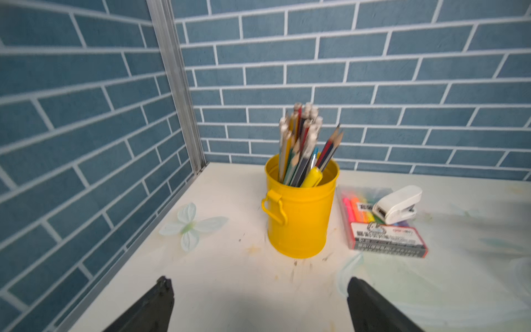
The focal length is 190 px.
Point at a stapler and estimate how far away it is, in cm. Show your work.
Location: (398, 204)
Edge pixels: (393, 192), (406, 219)
Size in the image = √((406 − 393)² + (219 − 192)²) = 30 px
Real size ≈ 4.3 cm
Depth = focal length × real size / size in the image = 190 × 4.3 / 30 = 27.2 cm
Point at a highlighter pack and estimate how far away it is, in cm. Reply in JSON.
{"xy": [385, 233], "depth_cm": 26.7}
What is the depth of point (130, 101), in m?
0.34
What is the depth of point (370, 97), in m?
0.37
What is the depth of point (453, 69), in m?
0.33
